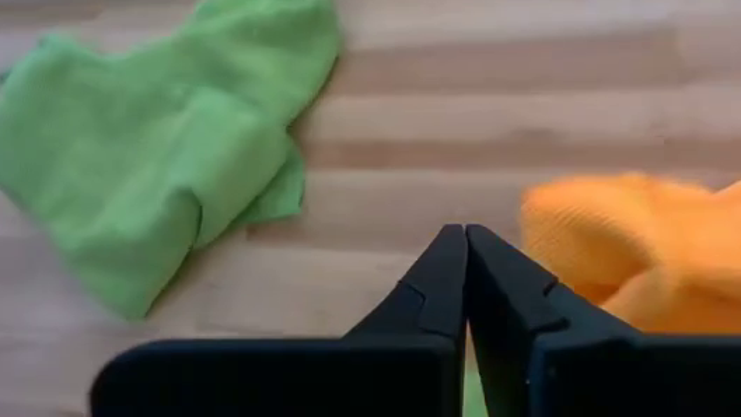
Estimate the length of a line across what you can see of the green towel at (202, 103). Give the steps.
True size ≈ 20.6 cm
Opposite edges: (33, 218), (334, 15)
Size in the image = sqrt((334 - 33)^2 + (218 - 15)^2) = 363 px
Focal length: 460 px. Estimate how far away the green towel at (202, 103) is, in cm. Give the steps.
Distance from the camera = focal length * true size / size in the image = 460 * 20.6 / 363 = 26.1 cm
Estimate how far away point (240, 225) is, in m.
0.26
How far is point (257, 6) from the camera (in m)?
0.26
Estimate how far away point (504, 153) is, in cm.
24.1
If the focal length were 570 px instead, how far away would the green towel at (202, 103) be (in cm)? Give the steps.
Distance from the camera = focal length * true size / size in the image = 570 * 20.6 / 363 = 32.3 cm
